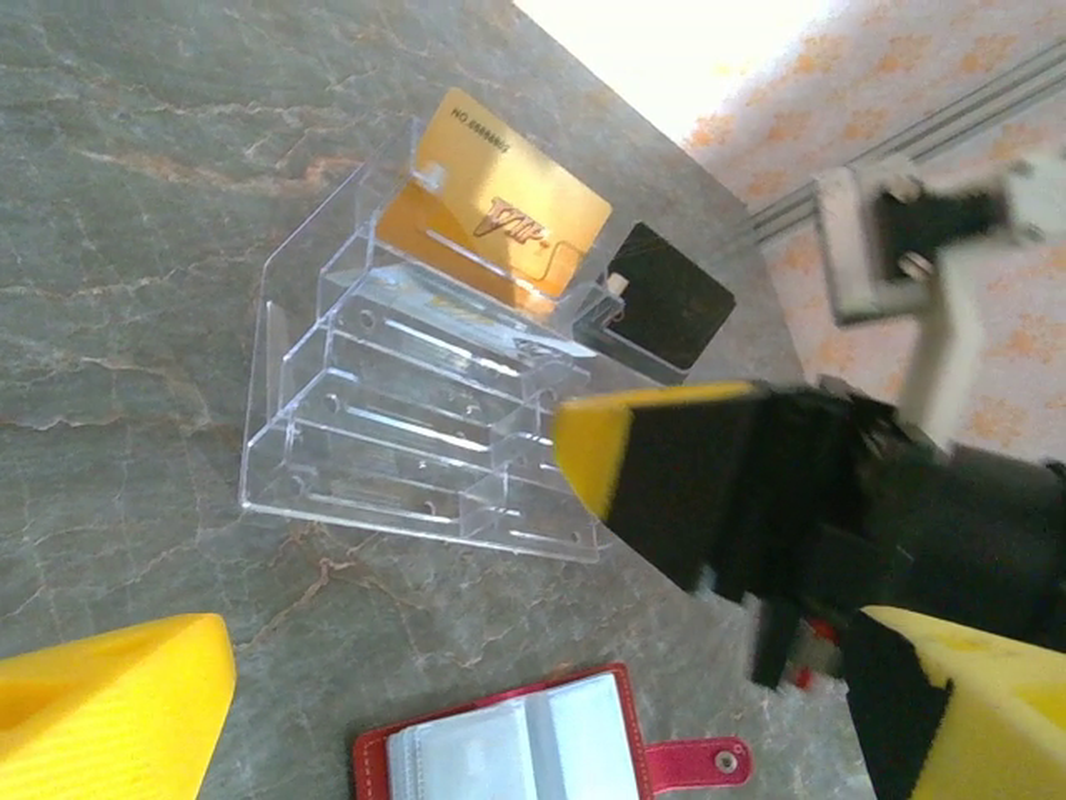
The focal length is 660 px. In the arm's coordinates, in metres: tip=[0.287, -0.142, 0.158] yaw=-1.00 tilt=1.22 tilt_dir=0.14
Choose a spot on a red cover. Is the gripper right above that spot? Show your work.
Red cover: at (672, 765)
Spot straight below the gripper: (134, 728)
Offset right in the picture ≈ 0.249 m
Offset up in the picture ≈ 0.002 m
Picture right, in the arm's axes = (cos(yaw), sin(yaw)) = (cos(-1.00), sin(-1.00)) = (0.540, -0.841)
Picture up, in the arm's axes = (-sin(yaw), cos(yaw)) = (0.841, 0.540)
Move = offset right × picture right + offset up × picture up = 0.249 × (0.540, -0.841) + 0.002 × (0.841, 0.540) = (0.136, -0.208) m
New position = tip + move = (0.287, -0.142) + (0.136, -0.208) = (0.423, -0.350) m
Length of the move = √(0.136² + (-0.208)²) = 0.249 m
Lined up (within 0.02 m)? 0.249 ≥ 0.02, so no
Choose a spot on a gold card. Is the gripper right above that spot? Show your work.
Gold card: at (505, 204)
Spot straight below the gripper: (134, 728)
Offset right in the picture ≈ 0.041 m
Offset up in the picture ≈ 0.167 m
Picture right, in the arm's axes = (cos(yaw), sin(yaw)) = (cos(-1.00), sin(-1.00)) = (0.540, -0.841)
Picture up, in the arm's axes = (-sin(yaw), cos(yaw)) = (0.841, 0.540)
Move = offset right × picture right + offset up × picture up = 0.041 × (0.540, -0.841) + 0.167 × (0.841, 0.540) = (0.163, 0.056) m
New position = tip + move = (0.287, -0.142) + (0.163, 0.056) = (0.450, -0.086) m
Length of the move = √(0.163² + 0.056²) = 0.172 m
Lined up (within 0.02 m)? 0.172 ≥ 0.02, so no
